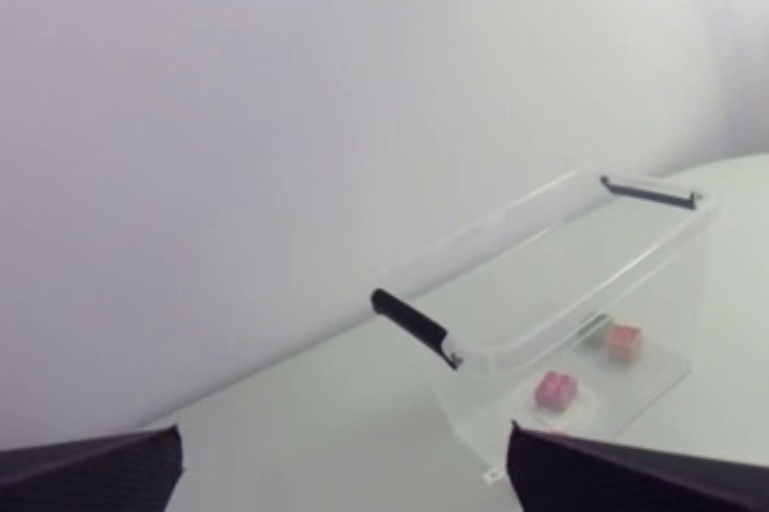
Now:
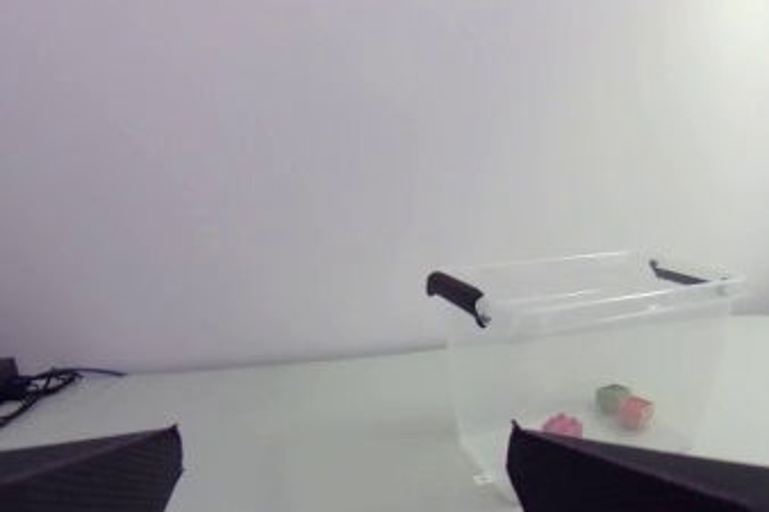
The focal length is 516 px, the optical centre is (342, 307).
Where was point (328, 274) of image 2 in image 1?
[255, 272]
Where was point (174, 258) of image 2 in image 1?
[93, 317]
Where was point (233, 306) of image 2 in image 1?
[172, 339]
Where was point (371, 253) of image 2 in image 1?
[293, 235]
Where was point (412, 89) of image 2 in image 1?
[278, 45]
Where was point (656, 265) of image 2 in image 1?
[608, 181]
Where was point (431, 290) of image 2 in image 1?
[378, 308]
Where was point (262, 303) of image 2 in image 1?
[200, 326]
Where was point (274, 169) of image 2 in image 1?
[158, 187]
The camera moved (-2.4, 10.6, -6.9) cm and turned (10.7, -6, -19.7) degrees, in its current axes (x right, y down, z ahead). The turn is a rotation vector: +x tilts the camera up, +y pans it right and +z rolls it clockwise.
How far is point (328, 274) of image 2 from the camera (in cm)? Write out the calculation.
Same point in image 1: (255, 272)
Lens distortion: small
Corrected for the turn = (255, 272) rotated by (-10.7, 6, 19.7) degrees = (309, 349)
Shift in y = 349 - 274 = 75 px
Pixels from centre = 349 - 307 = 42 px
Depth = (focal length * move down - pixels from centre * move ahead) / shift = (516 * 10.6 - 42 * (-6.9)) / 75 = (5469.6 - (-289.8)) / 75 = 5759.4 / 75 = 76.8 cm
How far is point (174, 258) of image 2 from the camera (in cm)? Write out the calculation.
Same point in image 1: (93, 317)
Lens distortion: too large to triangulate
Depth by eye: about 75.5 cm
